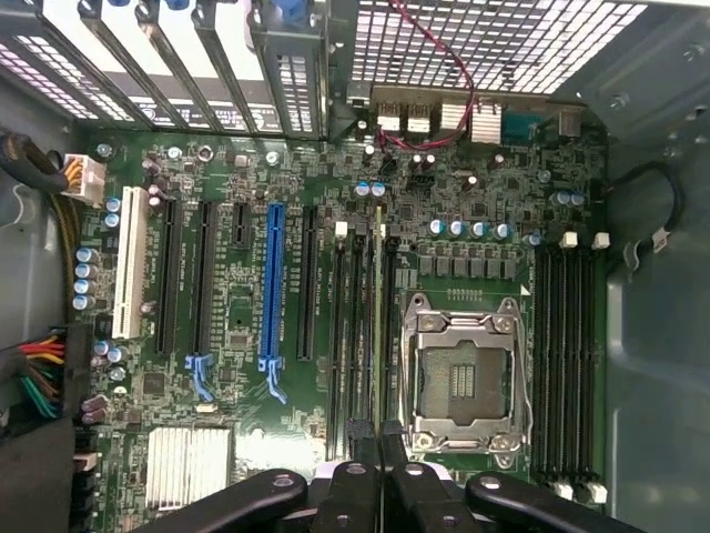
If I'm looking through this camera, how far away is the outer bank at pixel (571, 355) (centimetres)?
About 26.3 cm.
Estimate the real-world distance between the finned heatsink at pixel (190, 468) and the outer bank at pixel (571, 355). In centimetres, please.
About 23.3 cm.
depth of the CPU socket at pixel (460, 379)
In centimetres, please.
About 26.1 cm.
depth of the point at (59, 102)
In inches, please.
About 8.9 in.
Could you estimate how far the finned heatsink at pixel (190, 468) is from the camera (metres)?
About 0.245 m.
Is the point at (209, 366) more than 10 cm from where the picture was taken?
Yes.
